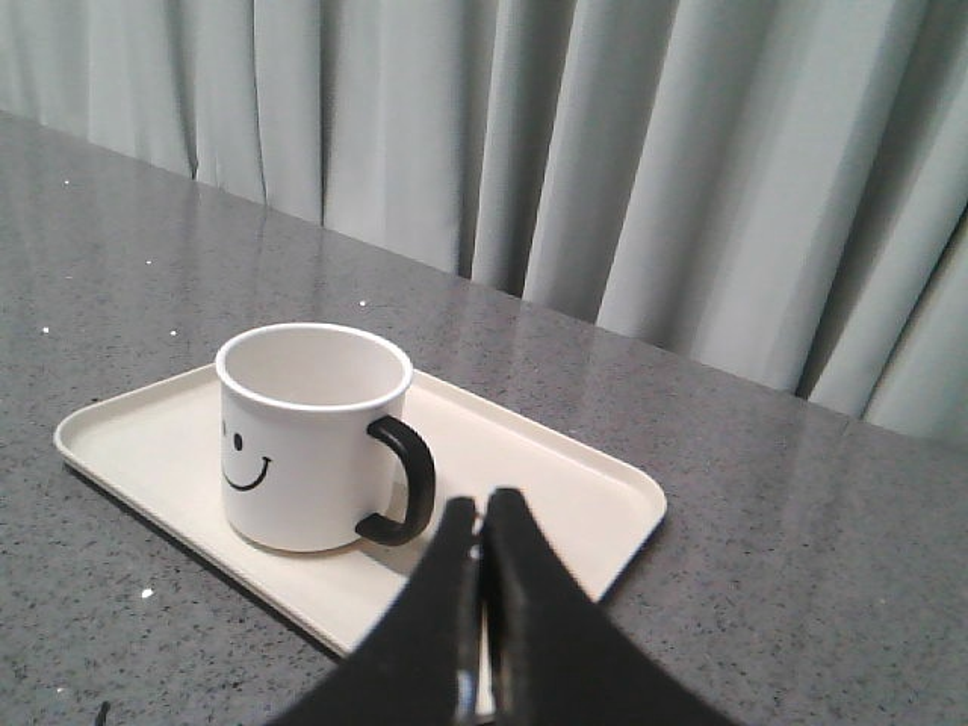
The estimated width of the mug is 9.0 centimetres.
